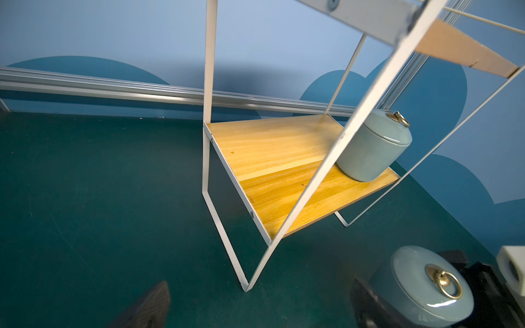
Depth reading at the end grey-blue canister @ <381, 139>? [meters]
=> Somewhere near 0.229 metres.
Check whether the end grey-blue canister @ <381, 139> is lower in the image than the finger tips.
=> No.
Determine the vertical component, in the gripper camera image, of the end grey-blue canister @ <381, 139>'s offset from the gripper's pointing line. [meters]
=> 0.023 metres up relative to the gripper axis.
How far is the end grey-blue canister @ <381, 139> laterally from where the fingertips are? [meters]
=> Should be 0.153 metres to the right.
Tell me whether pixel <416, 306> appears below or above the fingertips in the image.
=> In the image, pixel <416, 306> is below the fingertips.
